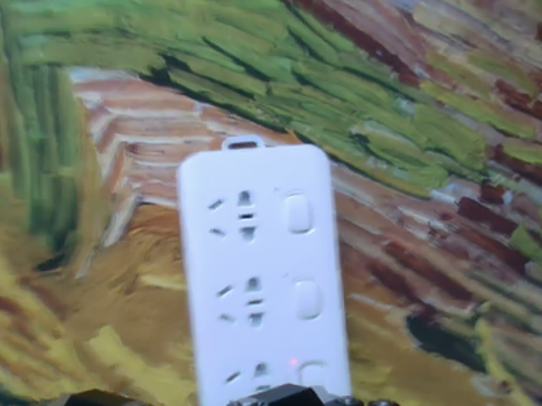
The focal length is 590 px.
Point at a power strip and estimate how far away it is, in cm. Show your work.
Location: (259, 247)
Edges: (187, 278), (337, 263)
Size in the image = sqrt((337 - 187)^2 + (278 - 263)^2) = 151 px
Physical size ≈ 7.2 cm
Distance from the camera = focal length * physical size / size in the image = 590 * 7.2 / 151 = 28.1 cm
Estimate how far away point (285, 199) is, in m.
0.278
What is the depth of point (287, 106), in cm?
30.5
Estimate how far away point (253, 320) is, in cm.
27.9
